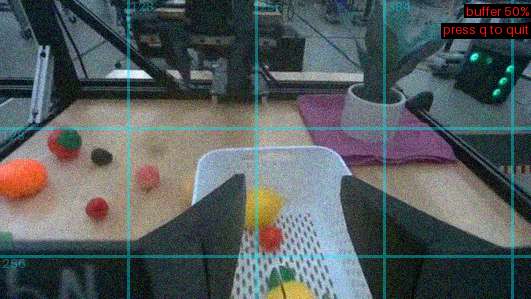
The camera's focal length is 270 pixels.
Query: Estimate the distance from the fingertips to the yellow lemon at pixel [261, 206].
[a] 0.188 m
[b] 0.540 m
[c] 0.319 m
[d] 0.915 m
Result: a
